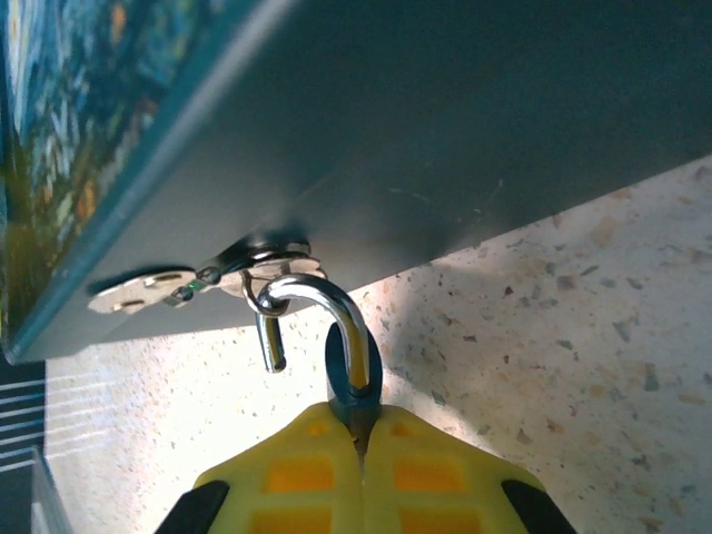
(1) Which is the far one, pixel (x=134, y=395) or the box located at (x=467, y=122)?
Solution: pixel (x=134, y=395)
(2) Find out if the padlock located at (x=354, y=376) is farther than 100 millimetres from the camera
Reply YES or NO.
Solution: NO
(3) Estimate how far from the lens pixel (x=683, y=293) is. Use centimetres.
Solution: about 6.9 centimetres
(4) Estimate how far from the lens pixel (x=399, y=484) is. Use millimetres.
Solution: about 63 millimetres
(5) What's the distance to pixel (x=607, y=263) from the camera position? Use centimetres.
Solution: about 7.7 centimetres
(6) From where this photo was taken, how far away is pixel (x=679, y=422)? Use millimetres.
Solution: about 69 millimetres
